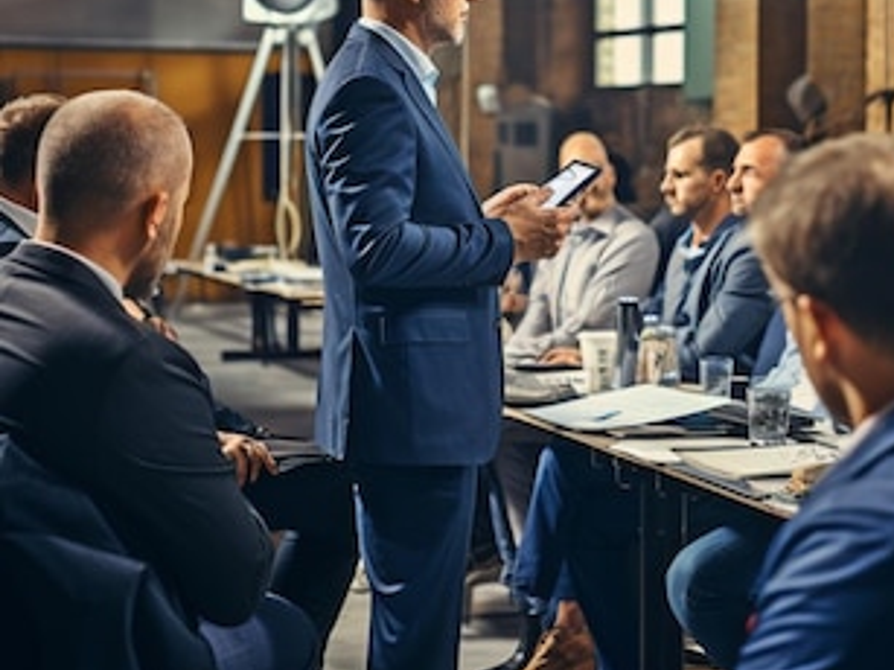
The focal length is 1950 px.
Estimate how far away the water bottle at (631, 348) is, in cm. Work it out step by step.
Edge pixels: (631, 298), (626, 388)
Real size ≈ 19.4 cm
Apparent size = sqrt((631 - 626)^2 + (388 - 298)^2) = 90 px
Distance = focal length * real size / apparent size = 1950 * 19.4 / 90 = 420.3 cm
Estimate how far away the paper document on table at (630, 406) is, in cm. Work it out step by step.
Edge pixels: (543, 422), (714, 394)
Real size ≈ 33.3 cm
Apparent size = sqrt((714 - 543)^2 + (422 - 394)^2) = 173 px
Distance = focal length * real size / apparent size = 1950 * 33.3 / 173 = 375.3 cm
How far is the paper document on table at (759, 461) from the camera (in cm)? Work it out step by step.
Edge pixels: (681, 463), (837, 453)
Real size ≈ 25.5 cm
Apparent size = sqrt((837 - 681)^2 + (463 - 453)^2) = 156 px
Distance = focal length * real size / apparent size = 1950 * 25.5 / 156 = 318.8 cm
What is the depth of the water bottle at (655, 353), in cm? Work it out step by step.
Edge pixels: (657, 323), (657, 385)
Real size ≈ 13.1 cm
Apparent size = 385 - 323 = 62 px
Distance = focal length * real size / apparent size = 1950 * 13.1 / 62 = 412.0 cm
